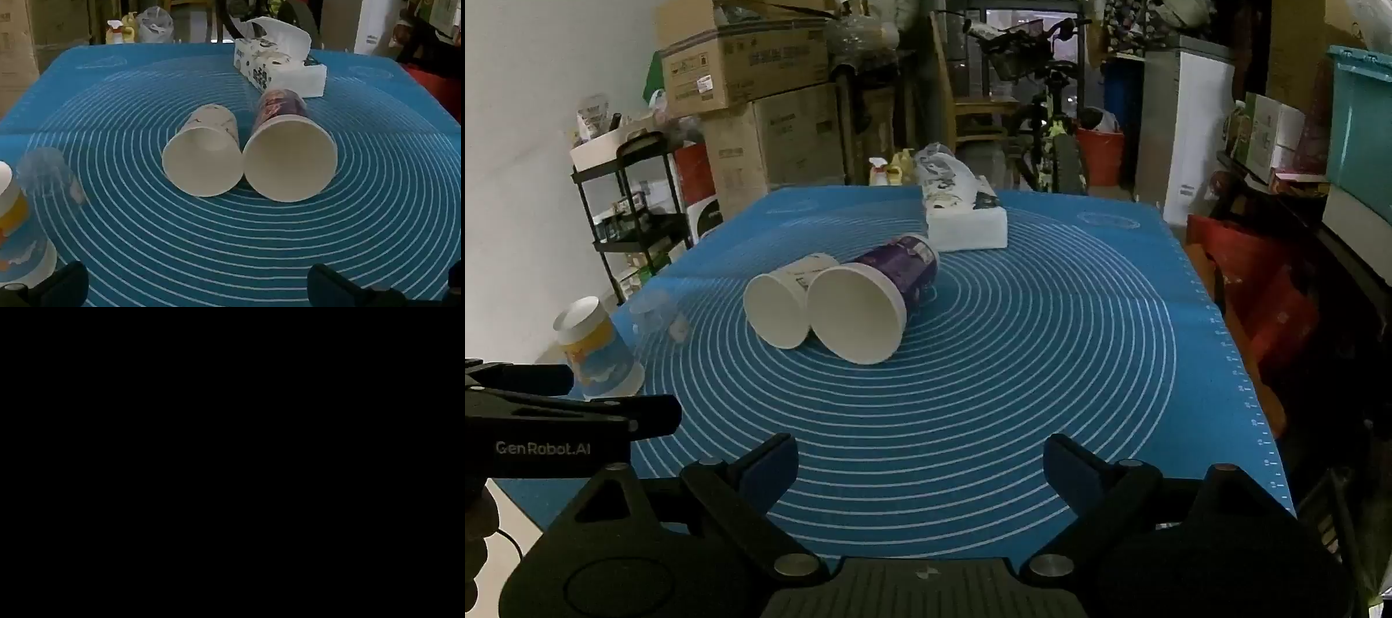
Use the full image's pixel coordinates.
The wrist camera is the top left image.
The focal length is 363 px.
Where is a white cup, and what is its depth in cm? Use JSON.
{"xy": [203, 149], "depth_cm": 30.1}
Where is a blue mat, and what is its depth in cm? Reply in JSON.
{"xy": [199, 252], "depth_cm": 27.4}
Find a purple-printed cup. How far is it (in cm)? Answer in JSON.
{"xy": [288, 149], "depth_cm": 29.2}
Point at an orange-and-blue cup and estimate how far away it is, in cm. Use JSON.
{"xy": [0, 227], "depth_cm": 20.0}
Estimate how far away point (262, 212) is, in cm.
30.9
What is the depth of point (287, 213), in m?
0.31
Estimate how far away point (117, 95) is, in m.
0.48
